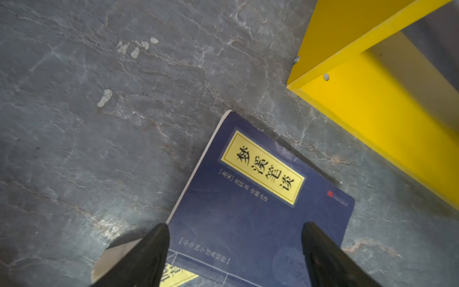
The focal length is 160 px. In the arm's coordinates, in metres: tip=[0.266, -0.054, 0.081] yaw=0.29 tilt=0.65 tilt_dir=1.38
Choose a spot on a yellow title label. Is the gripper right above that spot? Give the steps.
Yellow title label: pixel (246, 157)
Spot straight below the gripper: (212, 210)
Error right in the picture: about 0.033 m
Error up in the picture: about 0.043 m
Picture right, in the arm's axes = (cos(yaw), sin(yaw)) = (cos(0.29), sin(0.29)) = (0.958, 0.286)
Picture up, in the arm's axes = (-sin(yaw), cos(yaw)) = (-0.286, 0.958)
Move = error right * picture right + error up * picture up = 0.033 * (0.958, 0.286) + 0.043 * (-0.286, 0.958) = (0.019, 0.051) m
Target = tip + move = (0.266, -0.054) + (0.019, 0.051) = (0.285, -0.003) m
Length of the move = sqrt(0.019^2 + 0.051^2) = 0.054 m
Lined up (within 0.02 m)? 0.054 >= 0.02, so no
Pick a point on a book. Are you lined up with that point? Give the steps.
Book: pixel (252, 193)
Spot straight below the gripper: (212, 210)
Error right in the picture: about 0.039 m
Error up in the picture: about 0.010 m
Picture right, in the arm's axes = (cos(yaw), sin(yaw)) = (cos(0.29), sin(0.29)) = (0.958, 0.286)
Picture up, in the arm's axes = (-sin(yaw), cos(yaw)) = (-0.286, 0.958)
Move = error right * picture right + error up * picture up = 0.039 * (0.958, 0.286) + 0.010 * (-0.286, 0.958) = (0.035, 0.021) m
Target = tip + move = (0.266, -0.054) + (0.035, 0.021) = (0.301, -0.033) m
Length of the move = sqrt(0.035^2 + 0.021^2) = 0.041 m
Lined up (within 0.02 m)? 0.041 >= 0.02, so no
